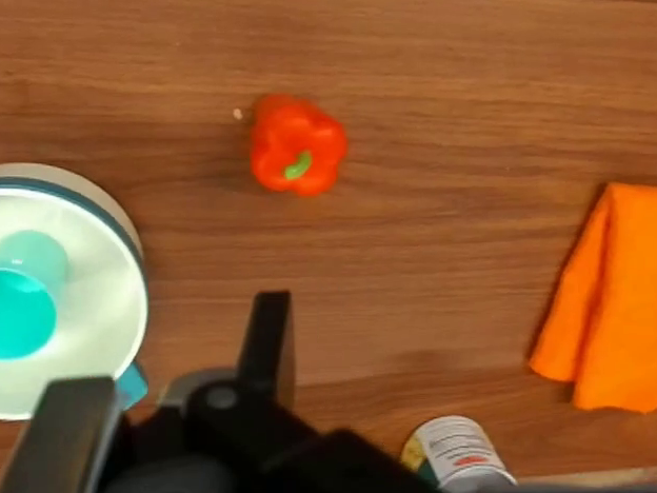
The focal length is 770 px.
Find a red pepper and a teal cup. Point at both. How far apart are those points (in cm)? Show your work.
Red pepper: pixel (299, 142), depth ≈ 37.6 cm
Teal cup: pixel (4, 303), depth ≈ 36.2 cm
Gap in the image plane ≈ 15.7 cm
Depth gap = 37.6 − 36.2 = 1.4 cm
Straight-line distance = √(gap in the image plane² + depth gap²) = √(15.7² + 1.4²) = 15.8 cm
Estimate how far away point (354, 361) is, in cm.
49.5
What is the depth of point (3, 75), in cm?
38.9
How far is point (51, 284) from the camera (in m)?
0.37
